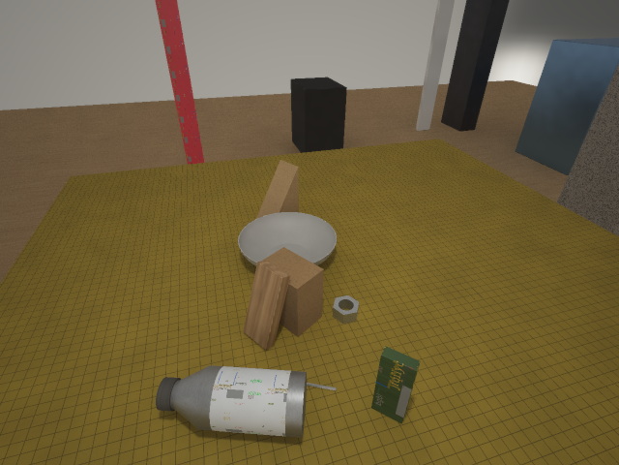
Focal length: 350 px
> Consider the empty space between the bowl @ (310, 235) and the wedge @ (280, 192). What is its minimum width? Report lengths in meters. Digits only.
0.019
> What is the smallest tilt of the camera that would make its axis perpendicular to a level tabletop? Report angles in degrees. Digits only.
56
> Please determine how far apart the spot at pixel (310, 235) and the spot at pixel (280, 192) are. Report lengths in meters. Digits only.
0.104
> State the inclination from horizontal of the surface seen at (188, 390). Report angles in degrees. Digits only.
35
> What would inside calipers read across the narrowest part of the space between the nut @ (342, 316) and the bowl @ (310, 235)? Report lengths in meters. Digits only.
0.057
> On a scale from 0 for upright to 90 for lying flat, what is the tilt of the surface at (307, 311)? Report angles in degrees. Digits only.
0
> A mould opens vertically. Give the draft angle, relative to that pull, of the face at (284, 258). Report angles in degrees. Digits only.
90
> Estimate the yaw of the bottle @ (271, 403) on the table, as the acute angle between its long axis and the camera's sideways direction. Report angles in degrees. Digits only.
4
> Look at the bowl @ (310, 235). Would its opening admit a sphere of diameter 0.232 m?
no
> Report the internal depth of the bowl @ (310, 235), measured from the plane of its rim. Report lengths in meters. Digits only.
0.039
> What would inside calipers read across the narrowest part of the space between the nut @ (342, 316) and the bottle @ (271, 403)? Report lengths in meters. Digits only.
0.108
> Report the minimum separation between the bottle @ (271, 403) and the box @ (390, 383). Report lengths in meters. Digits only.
0.068
